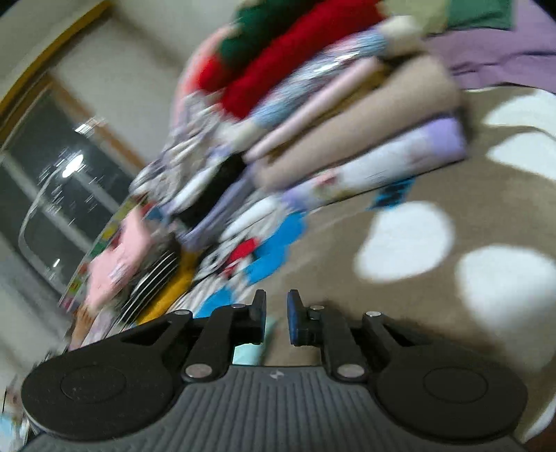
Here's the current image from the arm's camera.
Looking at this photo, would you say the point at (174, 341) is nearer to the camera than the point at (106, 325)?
Yes
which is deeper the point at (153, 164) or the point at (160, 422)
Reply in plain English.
The point at (153, 164) is deeper.
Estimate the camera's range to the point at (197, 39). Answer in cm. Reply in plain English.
Close to 122.1 centimetres.
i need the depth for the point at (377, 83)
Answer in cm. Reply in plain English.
That's 15.0 centimetres.
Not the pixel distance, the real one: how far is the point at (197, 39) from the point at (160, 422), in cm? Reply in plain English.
I get 177.7 centimetres.
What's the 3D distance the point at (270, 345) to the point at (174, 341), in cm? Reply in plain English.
That's roughly 11.2 centimetres.
